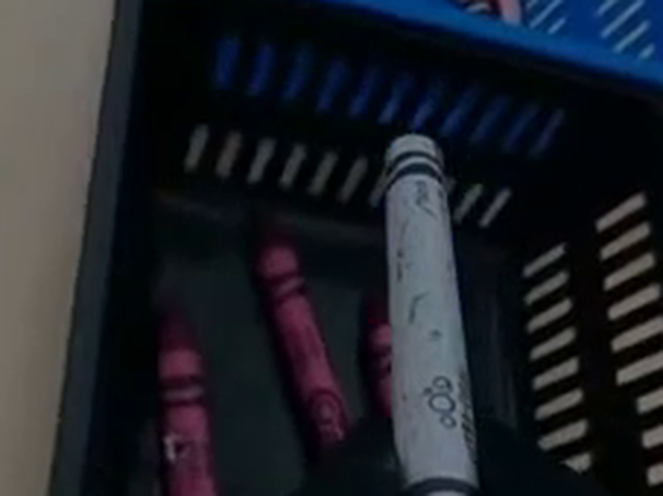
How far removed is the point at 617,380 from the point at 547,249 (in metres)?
0.039

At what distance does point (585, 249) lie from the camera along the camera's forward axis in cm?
19.9

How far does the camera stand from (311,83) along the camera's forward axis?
184mm

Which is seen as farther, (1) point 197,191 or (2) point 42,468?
(1) point 197,191

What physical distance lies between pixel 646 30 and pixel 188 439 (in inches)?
5.26

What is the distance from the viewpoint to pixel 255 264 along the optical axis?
7.93 inches

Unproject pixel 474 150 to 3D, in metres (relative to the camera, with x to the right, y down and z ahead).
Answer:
(0.030, -0.020, 0.201)

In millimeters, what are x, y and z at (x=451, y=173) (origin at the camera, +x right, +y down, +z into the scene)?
(26, -16, 206)

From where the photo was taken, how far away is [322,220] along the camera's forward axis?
0.214 m

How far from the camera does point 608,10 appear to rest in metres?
0.227

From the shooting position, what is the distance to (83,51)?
0.218m

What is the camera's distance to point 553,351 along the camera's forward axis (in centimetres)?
20.1

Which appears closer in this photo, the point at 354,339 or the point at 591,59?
the point at 591,59

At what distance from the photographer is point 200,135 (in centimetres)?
19.3

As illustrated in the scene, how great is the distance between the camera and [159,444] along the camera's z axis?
0.584ft

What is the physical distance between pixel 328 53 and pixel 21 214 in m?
0.071

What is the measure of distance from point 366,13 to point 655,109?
0.063 m

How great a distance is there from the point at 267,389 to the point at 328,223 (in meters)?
0.042

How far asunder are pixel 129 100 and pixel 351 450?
3.10 inches

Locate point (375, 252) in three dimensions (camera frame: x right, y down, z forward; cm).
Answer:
(1.0, 0.1, 21.7)
